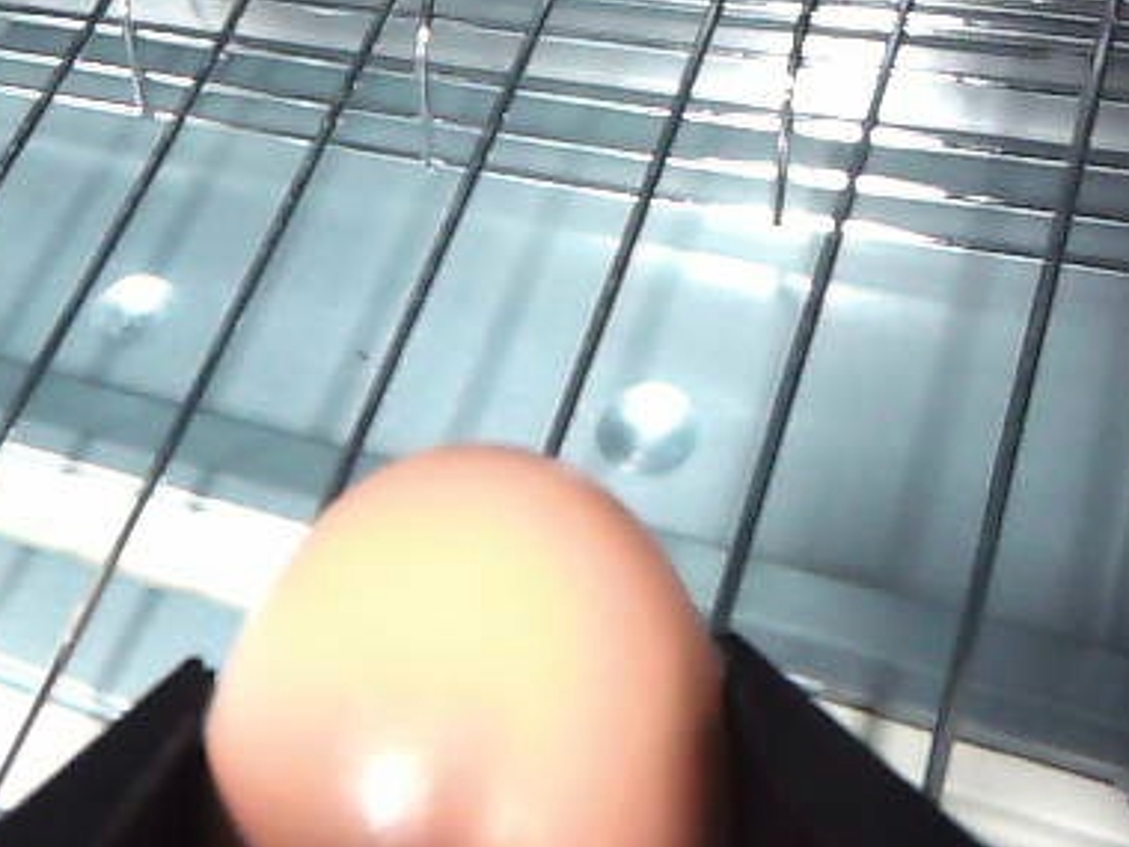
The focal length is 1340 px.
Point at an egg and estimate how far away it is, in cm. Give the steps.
Location: (464, 738)
Endpoints: (212, 766), (717, 766)
Span in the image = 717 - 212 = 505 px
Physical span ≈ 3.6 cm
Depth = focal length * physical span / span in the image = 1340 * 3.6 / 505 = 9.6 cm
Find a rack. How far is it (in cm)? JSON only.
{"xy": [1011, 84], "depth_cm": 22.4}
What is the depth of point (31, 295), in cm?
26.4
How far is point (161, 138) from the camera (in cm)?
27.9
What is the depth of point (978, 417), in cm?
20.9
